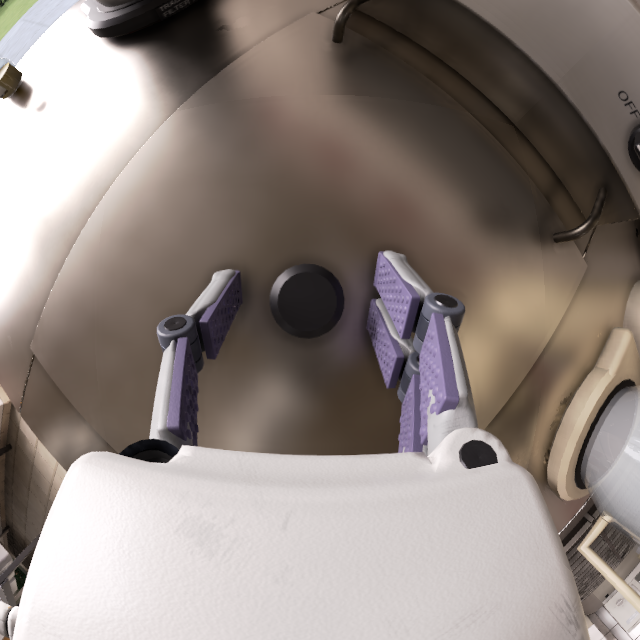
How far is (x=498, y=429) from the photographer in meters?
0.179

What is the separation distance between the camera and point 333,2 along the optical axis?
0.137m

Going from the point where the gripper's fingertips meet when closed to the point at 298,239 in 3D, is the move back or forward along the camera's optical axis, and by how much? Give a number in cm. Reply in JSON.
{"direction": "forward", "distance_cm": 2.3}

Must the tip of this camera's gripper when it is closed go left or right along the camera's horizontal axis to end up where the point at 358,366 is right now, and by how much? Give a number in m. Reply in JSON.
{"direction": "right", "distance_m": 0.028}

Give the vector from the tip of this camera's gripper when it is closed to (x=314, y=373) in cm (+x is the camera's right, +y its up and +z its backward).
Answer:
(0.3, -3.8, -3.1)

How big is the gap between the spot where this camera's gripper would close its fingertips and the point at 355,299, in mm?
38

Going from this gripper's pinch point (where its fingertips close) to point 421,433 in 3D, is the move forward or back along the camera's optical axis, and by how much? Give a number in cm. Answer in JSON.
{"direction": "back", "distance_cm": 6.6}

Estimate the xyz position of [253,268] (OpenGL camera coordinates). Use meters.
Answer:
(-0.037, 0.028, -0.154)

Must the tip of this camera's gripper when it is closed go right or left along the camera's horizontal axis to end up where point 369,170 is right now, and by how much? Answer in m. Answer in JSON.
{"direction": "right", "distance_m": 0.035}

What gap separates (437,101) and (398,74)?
33 mm

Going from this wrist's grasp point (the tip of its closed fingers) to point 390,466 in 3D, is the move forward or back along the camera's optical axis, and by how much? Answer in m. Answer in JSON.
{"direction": "back", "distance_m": 0.088}

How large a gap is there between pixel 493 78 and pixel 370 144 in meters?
0.122

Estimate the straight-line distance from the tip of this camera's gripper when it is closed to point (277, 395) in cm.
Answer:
6.3

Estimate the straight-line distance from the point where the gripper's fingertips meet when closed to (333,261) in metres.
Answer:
0.038

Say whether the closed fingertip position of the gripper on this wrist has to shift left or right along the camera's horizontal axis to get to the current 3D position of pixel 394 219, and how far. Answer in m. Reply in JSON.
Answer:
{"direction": "right", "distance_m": 0.049}

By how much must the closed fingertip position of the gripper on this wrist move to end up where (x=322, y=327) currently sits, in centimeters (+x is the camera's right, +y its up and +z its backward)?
(0.7, -1.1, 0.3)

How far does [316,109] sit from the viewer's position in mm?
145

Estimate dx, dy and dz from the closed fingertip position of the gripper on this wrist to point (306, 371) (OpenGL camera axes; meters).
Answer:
(-0.002, -0.037, -0.031)

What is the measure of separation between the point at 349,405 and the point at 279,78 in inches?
8.49

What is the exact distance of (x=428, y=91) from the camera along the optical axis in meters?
0.146
